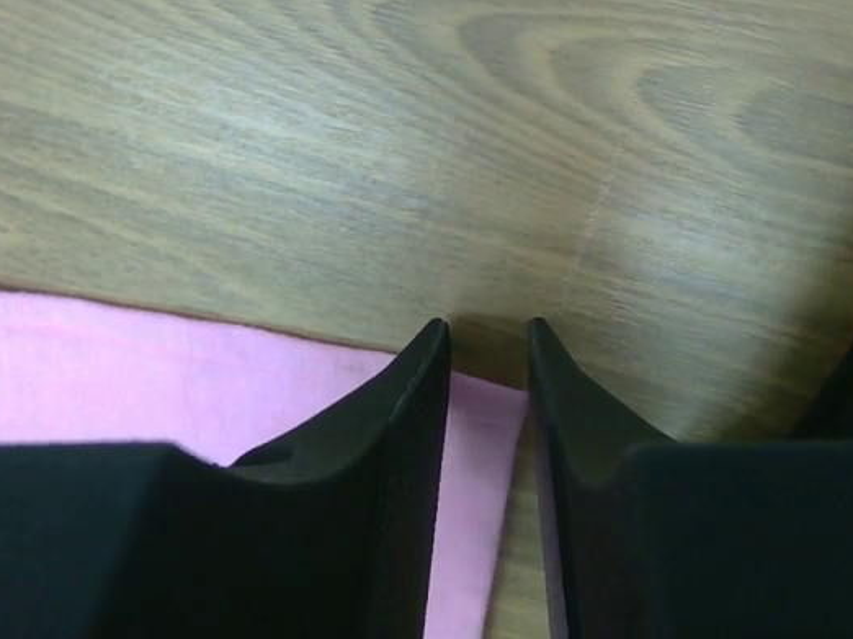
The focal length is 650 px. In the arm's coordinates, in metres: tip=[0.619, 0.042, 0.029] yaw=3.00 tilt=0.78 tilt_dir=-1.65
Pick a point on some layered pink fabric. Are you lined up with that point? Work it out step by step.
Layered pink fabric: pixel (75, 370)
Spot straight below the gripper: (489, 331)
Offset right in the image ≈ -0.106 m
Offset up in the image ≈ -0.011 m
Image right, in the arm's axes = (cos(yaw), sin(yaw)) = (cos(3.00), sin(3.00)) = (-0.990, 0.141)
Image up, in the arm's axes = (-sin(yaw), cos(yaw)) = (-0.141, -0.990)
Move = offset right × image right + offset up × image up = -0.106 × (-0.990, 0.141) + (-0.011) × (-0.141, -0.990) = (0.106, -0.004) m
New position = tip + move = (0.619, 0.042) + (0.106, -0.004) = (0.725, 0.038) m
Length of the move = √(0.106² + (-0.004)²) = 0.106 m
Lined up (within 0.02 m)? 0.106 ≥ 0.02, so no
